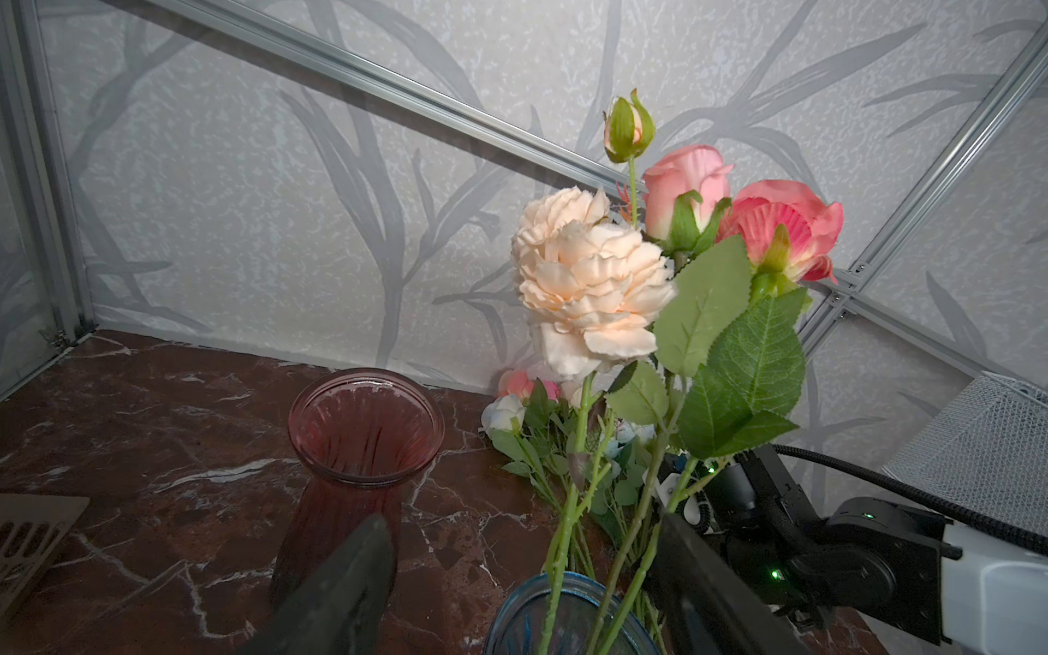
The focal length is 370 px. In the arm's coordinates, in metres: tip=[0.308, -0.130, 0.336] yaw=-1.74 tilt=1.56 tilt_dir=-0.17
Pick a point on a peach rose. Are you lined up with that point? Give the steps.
Peach rose: at (598, 287)
Going straight down, the gripper lands: below the image
Error right in the image ≈ 0.019 m
Error up in the image ≈ 0.081 m
Image right, in the arm's axes = (cos(yaw), sin(yaw)) = (cos(-1.74), sin(-1.74)) = (-0.168, -0.986)
Image up, in the arm's axes = (-sin(yaw), cos(yaw)) = (0.986, -0.168)
Move = error right * image right + error up * image up = 0.019 * (-0.168, -0.986) + 0.081 * (0.986, -0.168) = (0.077, -0.032) m
Target = tip + move = (0.308, -0.130) + (0.077, -0.032) = (0.385, -0.162) m
Distance to move = sqrt(0.077^2 + (-0.032)^2) = 0.083 m
Lined up (within 0.02 m)? 0.083 >= 0.02, so no
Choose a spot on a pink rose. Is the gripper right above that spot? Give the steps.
Pink rose: at (693, 169)
Going straight down, the gripper lands: below the image
Error right in the image ≈ 0.065 m
Error up in the image ≈ 0.158 m
Image right, in the arm's axes = (cos(yaw), sin(yaw)) = (cos(-1.74), sin(-1.74)) = (-0.168, -0.986)
Image up, in the arm's axes = (-sin(yaw), cos(yaw)) = (0.986, -0.168)
Move = error right * image right + error up * image up = 0.065 * (-0.168, -0.986) + 0.158 * (0.986, -0.168) = (0.145, -0.091) m
Target = tip + move = (0.308, -0.130) + (0.145, -0.091) = (0.453, -0.221) m
Distance to move = sqrt(0.145^2 + (-0.091)^2) = 0.171 m
Lined up (within 0.02 m)? 0.171 >= 0.02, so no
